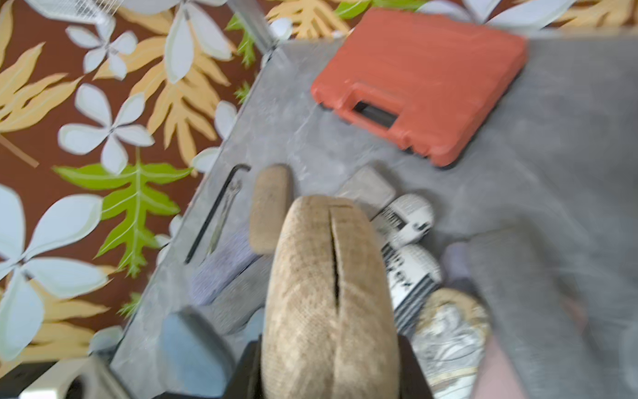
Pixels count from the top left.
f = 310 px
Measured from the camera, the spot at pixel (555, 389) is 26.4 cm away.
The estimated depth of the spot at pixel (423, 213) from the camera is 38.8 cm.
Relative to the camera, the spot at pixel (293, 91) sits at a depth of 62.7 cm.
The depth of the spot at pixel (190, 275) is 55.7 cm.
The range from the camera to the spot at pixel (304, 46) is 67.4 cm.
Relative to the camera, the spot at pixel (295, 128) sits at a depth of 58.3 cm.
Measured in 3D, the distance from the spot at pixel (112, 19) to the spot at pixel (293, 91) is 32.9 cm.
